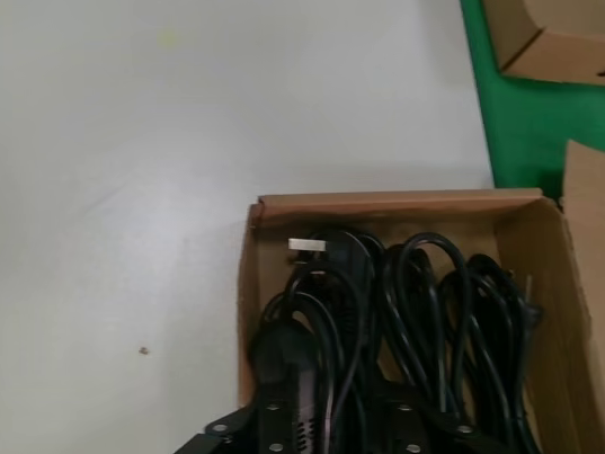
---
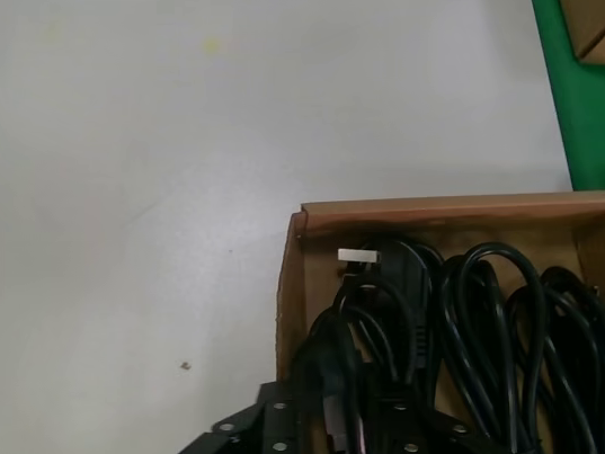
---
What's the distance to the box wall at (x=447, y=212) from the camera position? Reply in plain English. In this image, the depth of the box wall at (x=447, y=212) is roughly 231 mm.
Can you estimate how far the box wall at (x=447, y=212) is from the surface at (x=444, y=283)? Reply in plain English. distance from the surface at (x=444, y=283) to the box wall at (x=447, y=212) is roughly 37 mm
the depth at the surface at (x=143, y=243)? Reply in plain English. The estimated depth of the surface at (x=143, y=243) from the camera is 269 mm.
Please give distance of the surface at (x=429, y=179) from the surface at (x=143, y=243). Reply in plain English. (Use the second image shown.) A straight line from the surface at (x=429, y=179) to the surface at (x=143, y=243) would be 185 mm long.
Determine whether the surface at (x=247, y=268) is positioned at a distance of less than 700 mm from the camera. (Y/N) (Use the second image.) Y.
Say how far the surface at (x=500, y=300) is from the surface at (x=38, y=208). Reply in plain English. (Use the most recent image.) The surface at (x=500, y=300) and the surface at (x=38, y=208) sit about 273 mm from each other.
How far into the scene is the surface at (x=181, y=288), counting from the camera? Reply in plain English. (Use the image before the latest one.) The depth of the surface at (x=181, y=288) is 272 mm.
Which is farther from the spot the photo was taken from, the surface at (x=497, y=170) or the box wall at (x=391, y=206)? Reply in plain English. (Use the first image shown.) Checking the surface at (x=497, y=170) against the box wall at (x=391, y=206), the farther from the camera turns out to be the surface at (x=497, y=170).
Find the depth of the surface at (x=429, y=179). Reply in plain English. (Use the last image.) Seen from the camera, the surface at (x=429, y=179) lies at a depth of 288 mm.
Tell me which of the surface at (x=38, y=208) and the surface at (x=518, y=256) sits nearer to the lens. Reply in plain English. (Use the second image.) Between the surface at (x=518, y=256) and the surface at (x=38, y=208), the nearer to the camera turns out to be the surface at (x=518, y=256).
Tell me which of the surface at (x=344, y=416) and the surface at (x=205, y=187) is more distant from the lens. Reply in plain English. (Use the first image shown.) Of the surface at (x=344, y=416) and the surface at (x=205, y=187), the one with the larger depth is the surface at (x=205, y=187).
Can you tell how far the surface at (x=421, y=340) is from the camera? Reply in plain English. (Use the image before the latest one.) The depth of the surface at (x=421, y=340) is 250 mm.
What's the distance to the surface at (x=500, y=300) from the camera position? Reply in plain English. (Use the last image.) The camera is separated from the surface at (x=500, y=300) by 222 mm.
